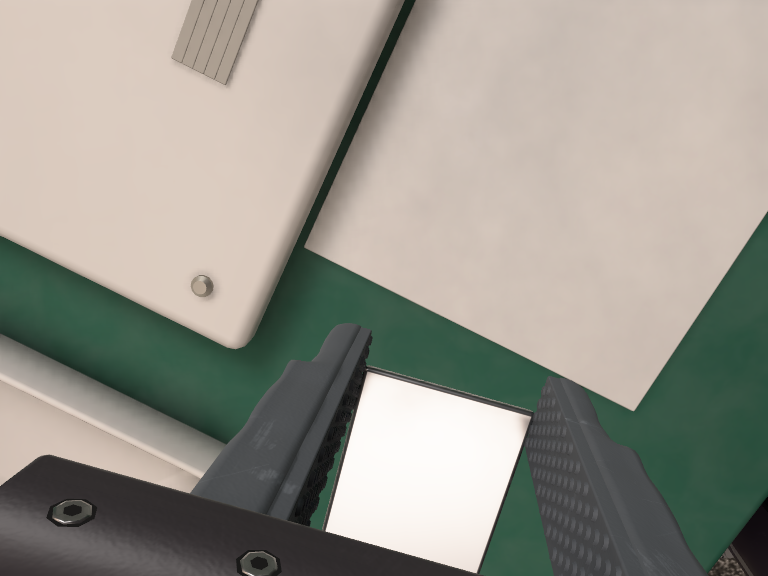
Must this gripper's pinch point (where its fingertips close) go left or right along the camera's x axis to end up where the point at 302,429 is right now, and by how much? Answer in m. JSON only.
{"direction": "left", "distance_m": 0.034}

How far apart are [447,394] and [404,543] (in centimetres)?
5.3

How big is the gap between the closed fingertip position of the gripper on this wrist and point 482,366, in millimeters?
298

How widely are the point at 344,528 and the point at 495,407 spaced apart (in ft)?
0.21

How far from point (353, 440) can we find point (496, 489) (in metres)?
0.05

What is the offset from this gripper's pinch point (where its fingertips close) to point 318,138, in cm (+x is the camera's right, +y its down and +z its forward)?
(-6.3, -12.9, 22.8)

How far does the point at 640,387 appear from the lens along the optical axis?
1.513 feet

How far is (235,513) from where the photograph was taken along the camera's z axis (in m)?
0.07

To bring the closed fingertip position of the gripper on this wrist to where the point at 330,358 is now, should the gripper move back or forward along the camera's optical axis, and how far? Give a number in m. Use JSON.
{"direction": "back", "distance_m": 0.032}

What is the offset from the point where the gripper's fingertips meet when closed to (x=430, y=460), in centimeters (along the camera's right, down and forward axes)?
(-0.5, 2.2, 0.4)

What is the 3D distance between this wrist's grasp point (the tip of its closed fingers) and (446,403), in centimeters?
0.5

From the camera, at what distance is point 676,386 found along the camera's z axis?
1.513 feet

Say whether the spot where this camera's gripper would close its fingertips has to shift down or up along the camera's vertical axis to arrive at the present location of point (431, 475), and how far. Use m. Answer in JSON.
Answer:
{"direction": "down", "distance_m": 0.027}

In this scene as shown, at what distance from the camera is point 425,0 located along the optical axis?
16.21 inches

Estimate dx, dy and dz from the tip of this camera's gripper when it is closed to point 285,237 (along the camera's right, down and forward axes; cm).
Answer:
(-8.8, -6.5, 24.9)

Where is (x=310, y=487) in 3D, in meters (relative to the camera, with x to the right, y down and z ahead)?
(-0.013, 0.034, 0.105)

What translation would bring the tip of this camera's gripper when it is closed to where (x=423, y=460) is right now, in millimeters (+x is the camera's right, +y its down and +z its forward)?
(-7, 22, 4)

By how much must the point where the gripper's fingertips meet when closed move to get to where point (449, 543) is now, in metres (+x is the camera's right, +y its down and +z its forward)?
(0.001, 0.050, 0.010)

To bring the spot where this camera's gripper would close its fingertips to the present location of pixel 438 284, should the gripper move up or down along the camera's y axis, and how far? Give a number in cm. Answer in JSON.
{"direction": "up", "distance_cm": 3.2}

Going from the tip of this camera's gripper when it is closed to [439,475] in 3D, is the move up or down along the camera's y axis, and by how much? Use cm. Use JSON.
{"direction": "down", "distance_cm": 2.7}
